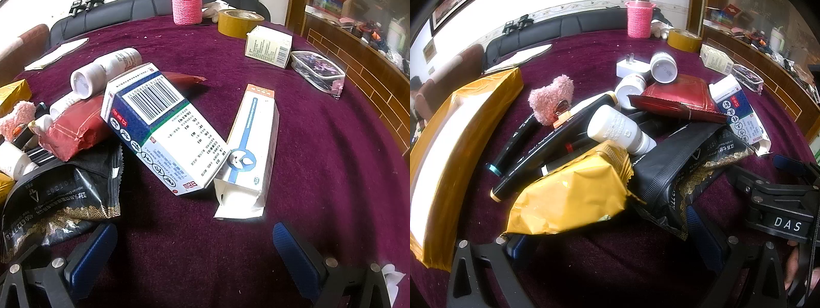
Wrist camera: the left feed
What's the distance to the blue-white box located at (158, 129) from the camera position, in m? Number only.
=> 0.089
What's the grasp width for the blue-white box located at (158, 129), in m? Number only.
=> 0.045
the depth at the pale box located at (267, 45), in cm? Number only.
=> 21.7
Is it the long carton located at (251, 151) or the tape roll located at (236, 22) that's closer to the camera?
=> long carton
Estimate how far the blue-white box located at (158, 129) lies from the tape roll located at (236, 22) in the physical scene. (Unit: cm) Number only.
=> 36.2
